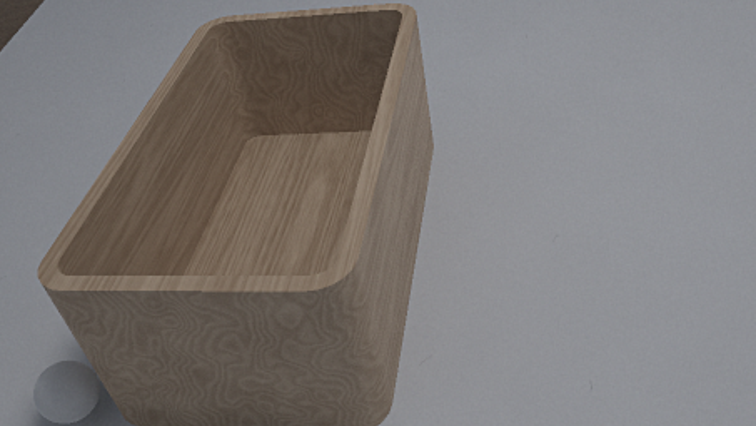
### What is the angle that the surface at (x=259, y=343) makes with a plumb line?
approximately 0 deg

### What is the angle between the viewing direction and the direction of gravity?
approximately 51 deg

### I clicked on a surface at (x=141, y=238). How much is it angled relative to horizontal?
approximately 90 deg

